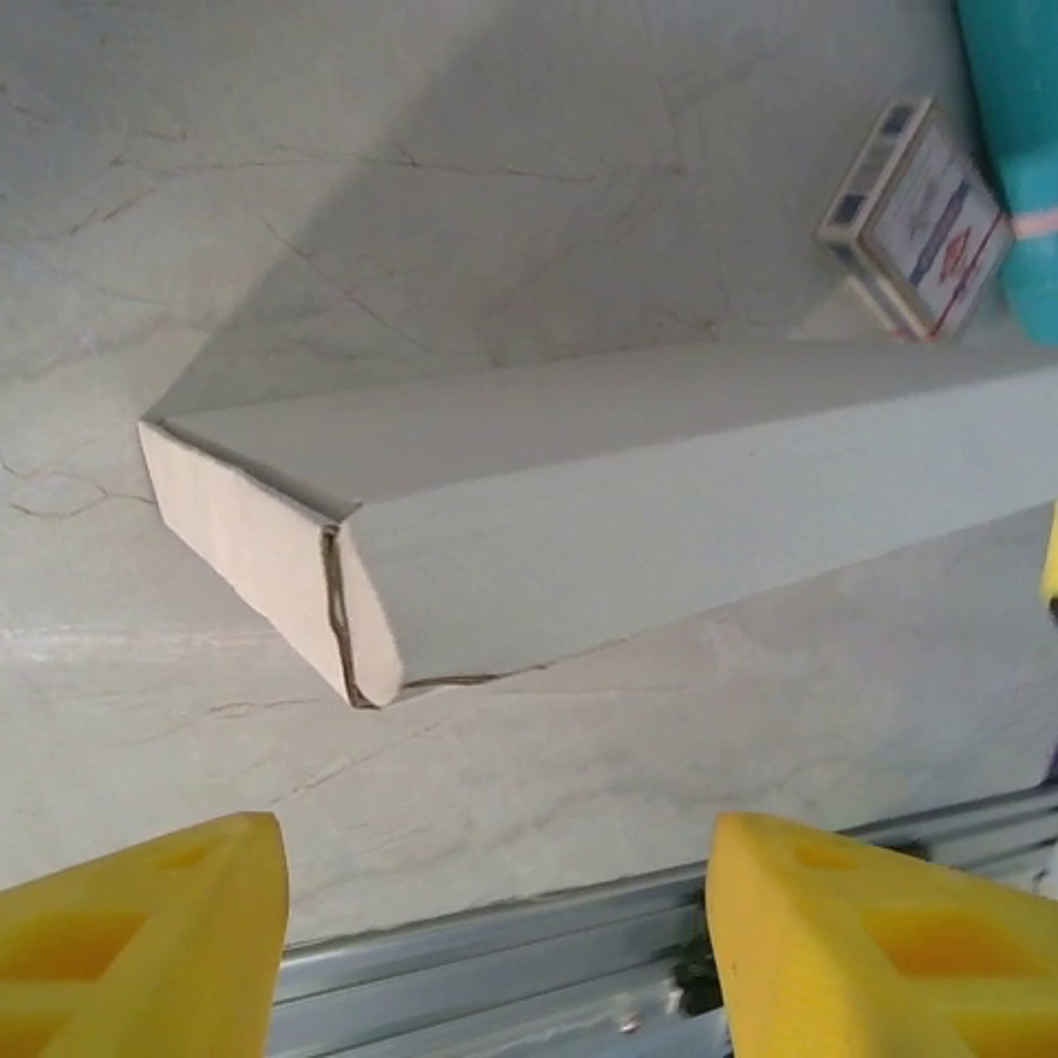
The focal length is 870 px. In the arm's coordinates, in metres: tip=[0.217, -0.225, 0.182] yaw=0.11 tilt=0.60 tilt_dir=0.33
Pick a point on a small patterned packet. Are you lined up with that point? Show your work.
Small patterned packet: at (911, 214)
Going straight down, the gripper lands at: (208, 574)
Error right in the image ≈ 0.278 m
Error up in the image ≈ 0.071 m
Image right, in the arm's axes = (cos(yaw), sin(yaw)) = (cos(0.11), sin(0.11)) = (0.994, 0.110)
Image up, in the arm's axes = (-sin(yaw), cos(yaw)) = (-0.110, 0.994)
Move = error right · image right + error up · image up = 0.278 · (0.994, 0.110) + 0.071 · (-0.110, 0.994) = (0.269, 0.101) m
New position = tip + move = (0.217, -0.225) + (0.269, 0.101) = (0.486, -0.124) m
Length of the move = √(0.269² + 0.101²) = 0.287 m
Lined up (within 0.02 m)? 0.287 ≥ 0.02, so no
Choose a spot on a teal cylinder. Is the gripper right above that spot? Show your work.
Teal cylinder: at (1037, 155)
Going straight down, the gripper lands at: (208, 574)
Error right in the image ≈ 0.337 m
Error up in the image ≈ 0.093 m
Image right, in the arm's axes = (cos(yaw), sin(yaw)) = (cos(0.11), sin(0.11)) = (0.994, 0.110)
Image up, in the arm's axes = (-sin(yaw), cos(yaw)) = (-0.110, 0.994)
Move = error right · image right + error up · image up = 0.337 · (0.994, 0.110) + 0.093 · (-0.110, 0.994) = (0.325, 0.130) m
New position = tip + move = (0.217, -0.225) + (0.325, 0.130) = (0.542, -0.095) m
Length of the move = √(0.325² + 0.130²) = 0.350 m
Lined up (within 0.02 m)? 0.350 ≥ 0.02, so no
